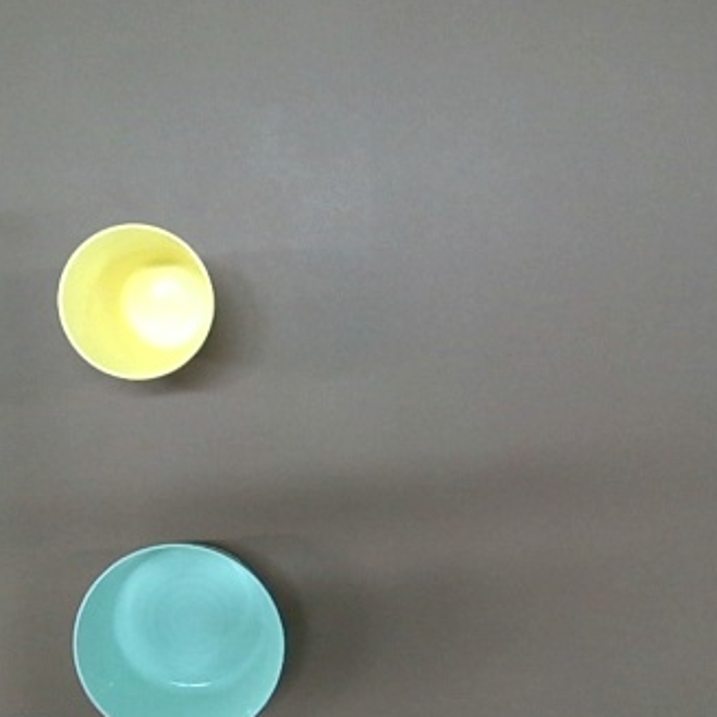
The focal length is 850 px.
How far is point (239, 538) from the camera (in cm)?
52.2
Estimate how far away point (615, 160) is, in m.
0.494
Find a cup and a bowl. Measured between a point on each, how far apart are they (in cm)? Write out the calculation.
Cup: pixel (134, 302), depth ≈ 48.7 cm
Bowl: pixel (178, 645), depth ≈ 51.8 cm
Gap across the image ≈ 20.7 cm
Depth gap = 51.8 − 48.7 = 3.1 cm
Total distance = √(gap across the image² + depth gap²) = √(20.7² + 3.1²) = 20.9 cm
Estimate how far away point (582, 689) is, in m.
0.536
